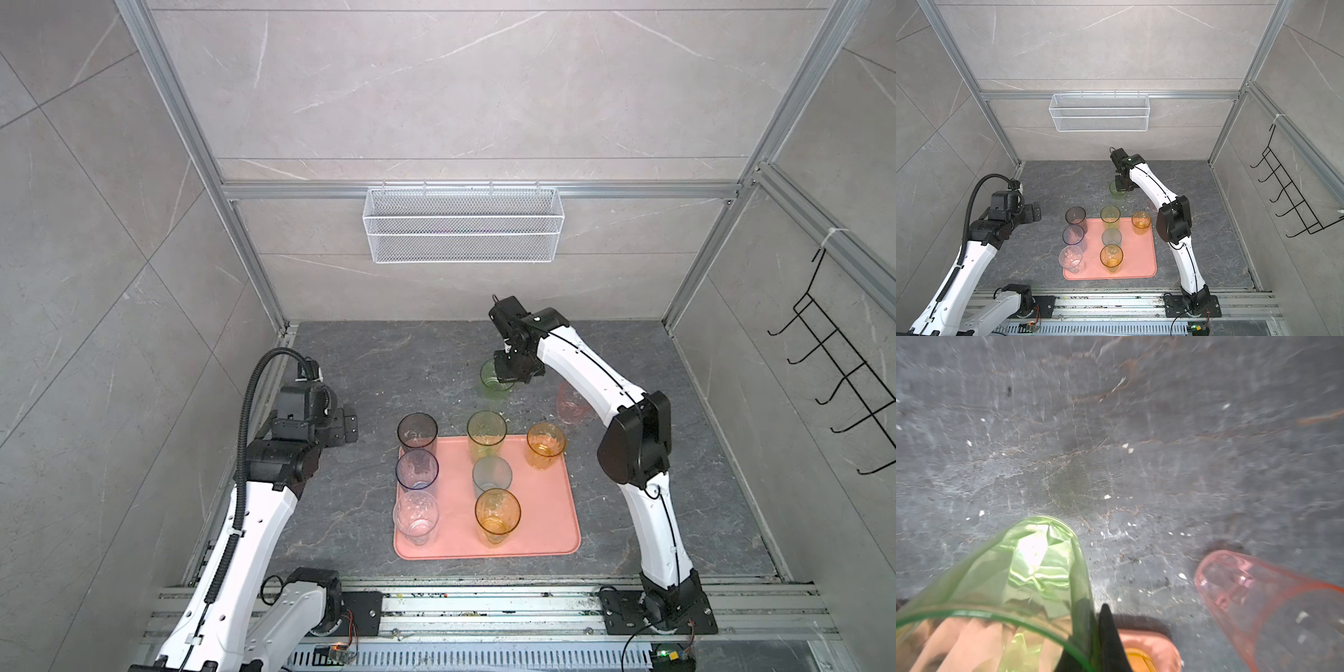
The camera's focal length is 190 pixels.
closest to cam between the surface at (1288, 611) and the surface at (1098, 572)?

The surface at (1288, 611).

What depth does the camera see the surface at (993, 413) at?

176 millimeters.

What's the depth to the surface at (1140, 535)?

215 millimeters.

